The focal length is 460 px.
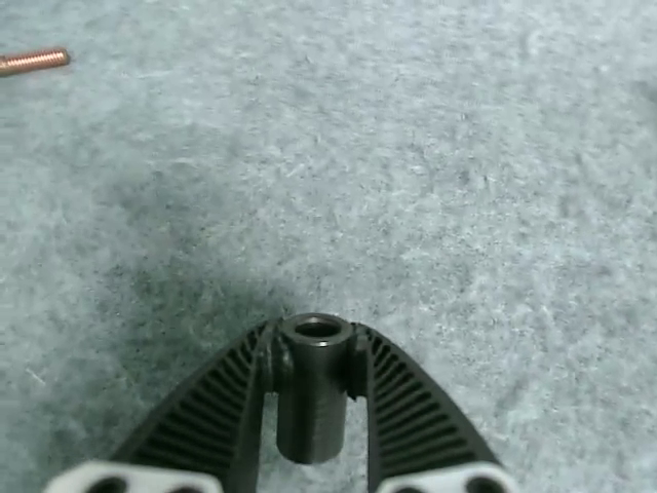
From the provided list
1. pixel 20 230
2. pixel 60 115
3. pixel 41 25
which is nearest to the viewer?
pixel 20 230

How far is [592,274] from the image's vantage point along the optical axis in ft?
0.63

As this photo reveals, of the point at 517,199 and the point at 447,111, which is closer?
the point at 517,199

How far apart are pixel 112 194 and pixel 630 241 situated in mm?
224

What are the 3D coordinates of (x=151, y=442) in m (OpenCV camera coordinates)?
(-0.033, 0.034, 0.081)

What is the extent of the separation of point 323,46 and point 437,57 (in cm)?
6.2

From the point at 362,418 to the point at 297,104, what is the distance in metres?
0.15

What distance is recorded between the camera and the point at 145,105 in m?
0.23

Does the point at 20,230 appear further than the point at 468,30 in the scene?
No

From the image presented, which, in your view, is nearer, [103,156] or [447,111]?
[103,156]

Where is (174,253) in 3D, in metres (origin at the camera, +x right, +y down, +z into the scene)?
(-0.068, 0.002, 0.188)

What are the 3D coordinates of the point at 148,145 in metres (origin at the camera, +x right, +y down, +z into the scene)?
(-0.088, -0.047, 0.214)

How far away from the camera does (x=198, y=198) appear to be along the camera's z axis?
0.20m

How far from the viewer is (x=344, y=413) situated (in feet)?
0.41

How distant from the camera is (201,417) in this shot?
0.294 feet

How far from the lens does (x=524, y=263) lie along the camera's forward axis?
19.2 cm

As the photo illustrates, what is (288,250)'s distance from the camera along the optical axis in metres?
0.19

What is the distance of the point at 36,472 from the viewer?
0.494 feet

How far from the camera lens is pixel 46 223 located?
0.19 meters

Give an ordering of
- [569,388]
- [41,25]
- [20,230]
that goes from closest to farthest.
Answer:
[569,388], [20,230], [41,25]

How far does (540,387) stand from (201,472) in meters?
0.13

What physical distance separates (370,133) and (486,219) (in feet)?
0.23

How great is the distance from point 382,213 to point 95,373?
0.13 meters
